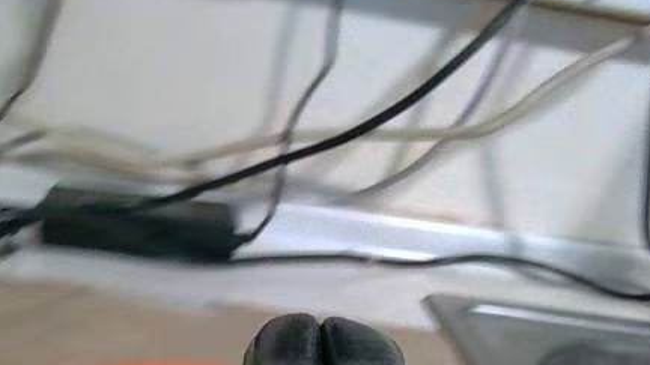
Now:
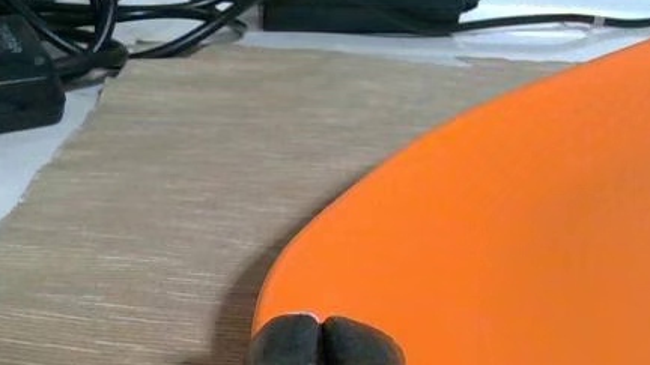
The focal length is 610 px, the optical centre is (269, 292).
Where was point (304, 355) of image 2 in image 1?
on the gripper
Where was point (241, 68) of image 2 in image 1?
out of view
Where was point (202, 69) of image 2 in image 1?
out of view
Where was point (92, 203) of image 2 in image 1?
out of view
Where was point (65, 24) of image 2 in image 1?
out of view
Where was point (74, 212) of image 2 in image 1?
out of view
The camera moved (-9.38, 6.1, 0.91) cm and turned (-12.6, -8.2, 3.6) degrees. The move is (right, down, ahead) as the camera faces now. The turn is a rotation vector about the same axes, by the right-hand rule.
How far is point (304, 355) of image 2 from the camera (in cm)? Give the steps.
Same point in image 1: it moves with the camera, so can't triangulate
Estimated depth ≈ 8.1 cm
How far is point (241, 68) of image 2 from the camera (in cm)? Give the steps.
Same point in image 1: out of view, so can't triangulate
Estimated depth ≈ 31.4 cm
